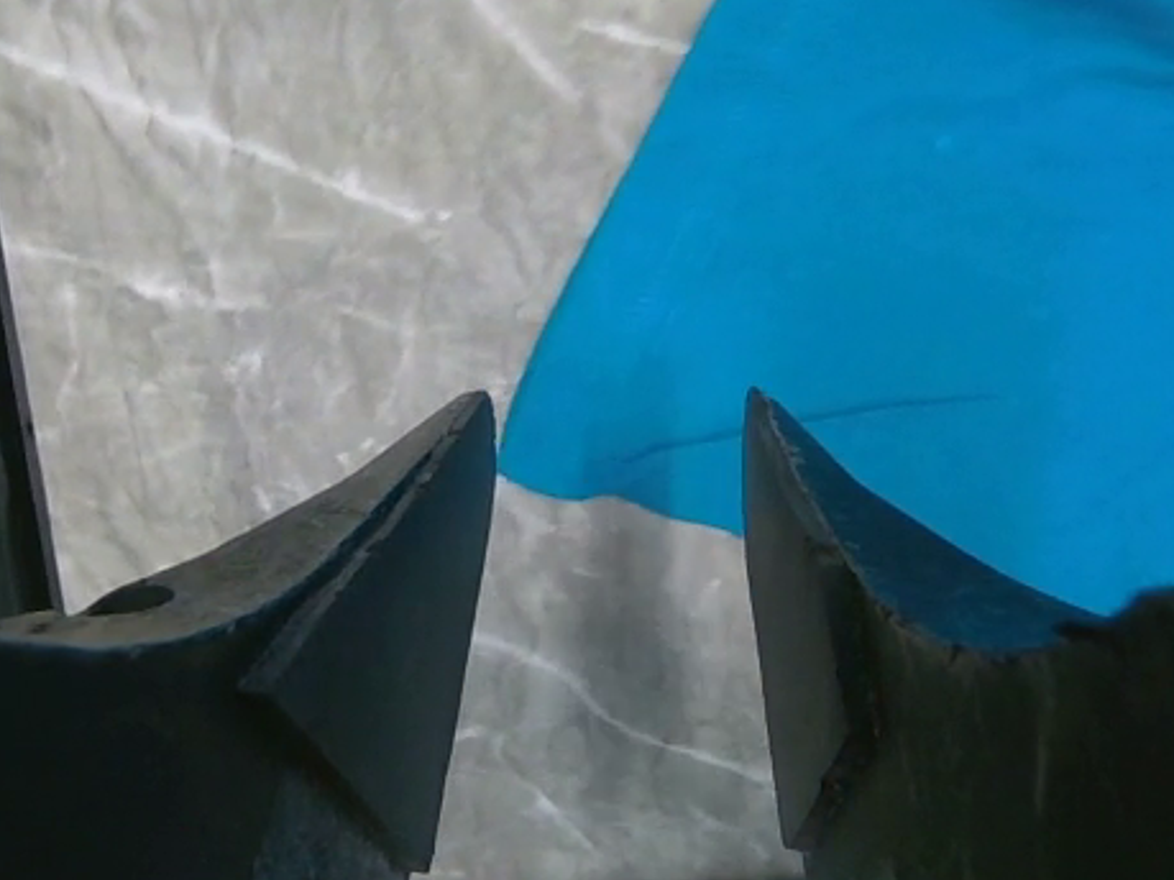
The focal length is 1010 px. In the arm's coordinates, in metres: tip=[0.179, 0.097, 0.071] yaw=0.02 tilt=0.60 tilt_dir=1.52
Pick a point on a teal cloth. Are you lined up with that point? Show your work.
Teal cloth: pixel (1042, 165)
Where the gripper would land if lowered vertically: (613, 296)
Offset right in the picture ≈ 0.089 m
Offset up in the picture ≈ 0.027 m
Picture right, in the arm's axes = (cos(yaw), sin(yaw)) = (cos(0.02), sin(0.02)) = (1.000, 0.020)
Picture up, in the arm's axes = (-sin(yaw), cos(yaw)) = (-0.020, 1.000)
Move = offset right · picture right + offset up · picture up = 0.089 · (1.000, 0.020) + 0.027 · (-0.020, 1.000) = (0.088, 0.029) m
New position = tip + move = (0.179, 0.097) + (0.088, 0.029) = (0.267, 0.126) m
Length of the move = √(0.088² + 0.029²) = 0.093 m
Lined up (within 0.02 m)? 0.093 ≥ 0.02, so no
